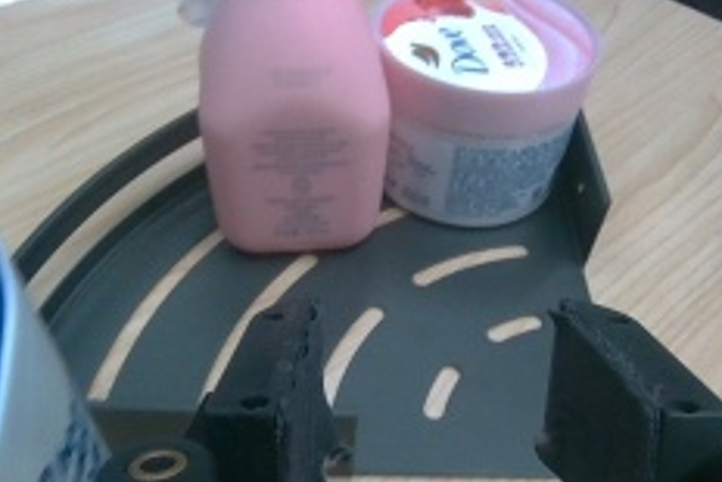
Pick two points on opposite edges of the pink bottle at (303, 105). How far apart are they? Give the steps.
Real size ≈ 6.6 cm
Edge pixels: (200, 105), (387, 105)
Size in pixels = 387 - 200 = 187 px
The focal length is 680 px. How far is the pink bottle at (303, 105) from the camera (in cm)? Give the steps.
Distance = focal length * real size / size in pixels = 680 * 6.6 / 187 = 24.0 cm
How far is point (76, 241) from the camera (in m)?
0.290
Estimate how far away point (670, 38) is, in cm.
43.8
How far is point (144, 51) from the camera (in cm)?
38.8
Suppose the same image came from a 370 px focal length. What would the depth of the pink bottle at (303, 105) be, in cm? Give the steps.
Distance = focal length * real size / size in pixels = 370 * 6.6 / 187 = 13.1 cm
